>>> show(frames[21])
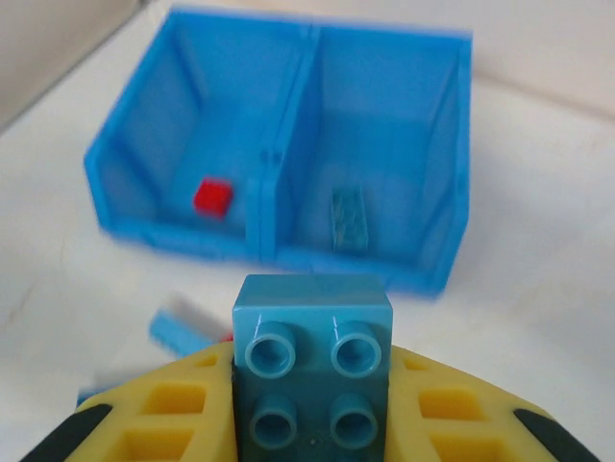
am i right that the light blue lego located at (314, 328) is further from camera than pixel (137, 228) no
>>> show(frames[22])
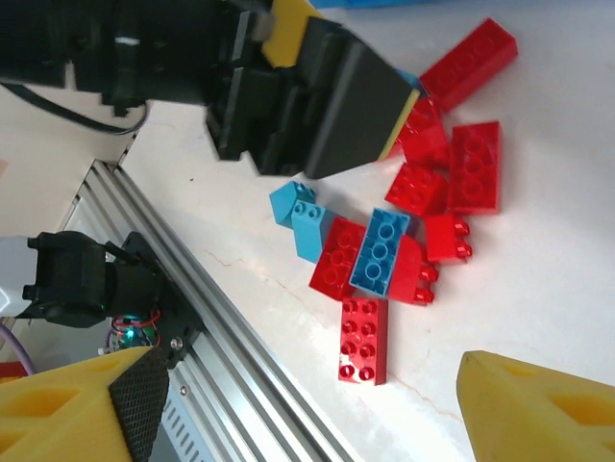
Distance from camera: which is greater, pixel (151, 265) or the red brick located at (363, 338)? I'd go with pixel (151, 265).
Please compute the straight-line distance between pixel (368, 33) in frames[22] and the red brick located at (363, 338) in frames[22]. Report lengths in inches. Around 11.3 inches, point to point.
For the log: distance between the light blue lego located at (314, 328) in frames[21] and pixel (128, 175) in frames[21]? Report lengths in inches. Approximately 13.2 inches.
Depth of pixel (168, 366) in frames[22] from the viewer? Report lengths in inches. About 16.5 inches from the camera.
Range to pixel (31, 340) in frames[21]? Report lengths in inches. Roughly 13.8 inches from the viewpoint.
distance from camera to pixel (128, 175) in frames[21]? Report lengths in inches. 13.9 inches, roughly.
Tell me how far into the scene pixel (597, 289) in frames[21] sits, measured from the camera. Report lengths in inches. Depth: 13.8 inches.
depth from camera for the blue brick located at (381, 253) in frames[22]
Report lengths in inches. Close to 11.6 inches.
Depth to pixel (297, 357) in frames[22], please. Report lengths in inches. 13.3 inches.
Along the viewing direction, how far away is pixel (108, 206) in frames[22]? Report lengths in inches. It's roughly 23.2 inches from the lens.
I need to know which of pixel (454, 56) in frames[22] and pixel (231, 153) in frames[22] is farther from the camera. I'd go with pixel (454, 56) in frames[22].
